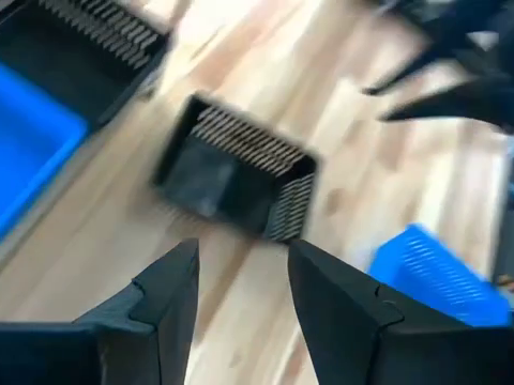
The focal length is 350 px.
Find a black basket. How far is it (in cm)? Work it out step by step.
Pixel: (233, 174)
Edges: (169, 142), (309, 201)
Size in pixels = √((309 − 169)² + (201 − 142)²) = 152 px
True size ≈ 15.9 cm
Depth = focal length × true size / size in pixels = 350 × 15.9 / 152 = 36.6 cm
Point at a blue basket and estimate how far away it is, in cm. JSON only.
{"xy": [414, 265], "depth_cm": 42.4}
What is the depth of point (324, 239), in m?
0.413
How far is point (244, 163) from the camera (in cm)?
40.9
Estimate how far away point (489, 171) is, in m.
0.558
